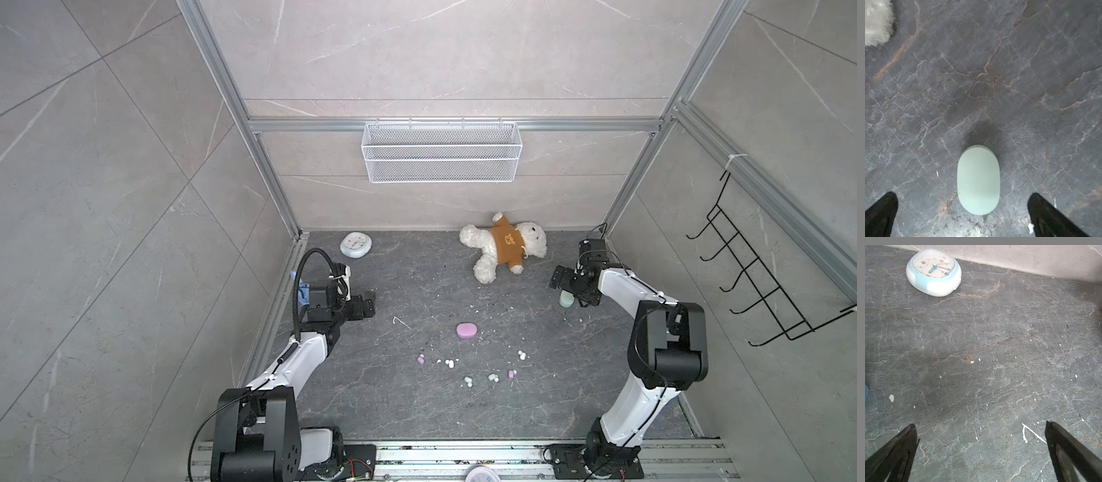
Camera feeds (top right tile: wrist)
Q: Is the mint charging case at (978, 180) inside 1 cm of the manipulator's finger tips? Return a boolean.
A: False
